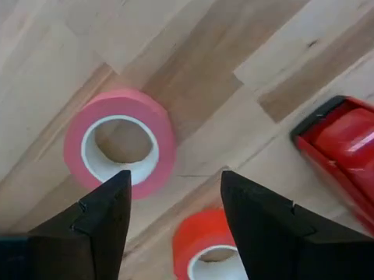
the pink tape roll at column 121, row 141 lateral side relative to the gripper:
left
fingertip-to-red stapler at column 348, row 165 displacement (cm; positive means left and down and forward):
[-8.3, -0.4, 1.2]
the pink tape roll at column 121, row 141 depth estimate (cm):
16.1
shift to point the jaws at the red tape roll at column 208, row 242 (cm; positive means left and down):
[-2.5, 6.0]
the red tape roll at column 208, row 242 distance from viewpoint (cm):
16.0
